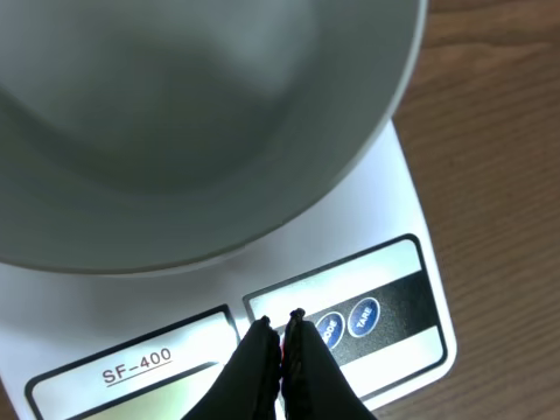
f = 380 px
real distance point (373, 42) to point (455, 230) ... 110 mm
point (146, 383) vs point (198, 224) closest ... Point (198, 224)
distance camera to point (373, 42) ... 85 mm
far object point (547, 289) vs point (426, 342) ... Point (547, 289)
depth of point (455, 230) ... 167 mm
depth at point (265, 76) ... 120 mm
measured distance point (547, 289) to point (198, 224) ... 172 mm
